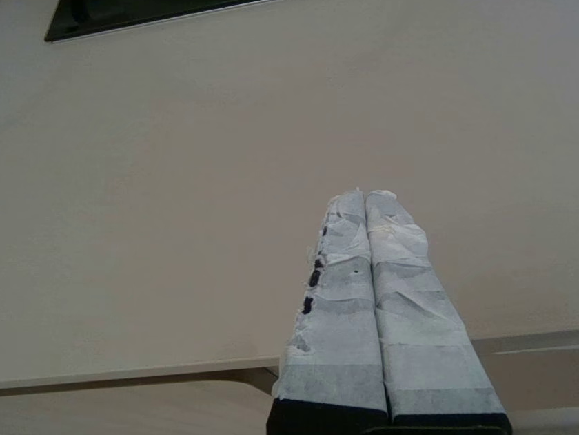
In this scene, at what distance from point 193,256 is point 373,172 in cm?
11.2

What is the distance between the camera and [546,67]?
260 millimetres

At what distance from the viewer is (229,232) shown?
0.26 meters

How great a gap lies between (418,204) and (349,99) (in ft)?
0.29

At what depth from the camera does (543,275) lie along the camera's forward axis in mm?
200

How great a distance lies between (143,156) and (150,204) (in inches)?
1.62

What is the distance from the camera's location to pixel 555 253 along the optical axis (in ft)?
0.67

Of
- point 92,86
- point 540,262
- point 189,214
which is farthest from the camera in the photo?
point 92,86

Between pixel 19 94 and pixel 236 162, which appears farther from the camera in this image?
pixel 19 94

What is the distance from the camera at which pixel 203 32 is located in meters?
0.36

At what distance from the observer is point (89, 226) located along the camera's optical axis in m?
0.29

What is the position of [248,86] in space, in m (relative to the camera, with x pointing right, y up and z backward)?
(-0.028, 0.090, -0.315)

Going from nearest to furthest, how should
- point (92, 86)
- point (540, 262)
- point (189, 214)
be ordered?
1. point (540, 262)
2. point (189, 214)
3. point (92, 86)

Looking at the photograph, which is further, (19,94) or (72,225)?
(19,94)

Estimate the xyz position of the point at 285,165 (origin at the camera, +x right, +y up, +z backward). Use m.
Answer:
(-0.002, 0.031, -0.271)

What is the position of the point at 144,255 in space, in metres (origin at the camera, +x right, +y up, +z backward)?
(-0.083, -0.022, -0.264)

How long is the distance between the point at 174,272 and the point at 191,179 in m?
0.06

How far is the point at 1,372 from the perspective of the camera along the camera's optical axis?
25.4 cm

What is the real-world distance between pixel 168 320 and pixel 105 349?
0.04 metres

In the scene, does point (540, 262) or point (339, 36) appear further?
point (339, 36)

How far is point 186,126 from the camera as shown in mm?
311

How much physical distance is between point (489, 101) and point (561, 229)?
0.09m

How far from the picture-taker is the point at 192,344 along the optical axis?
0.757 ft
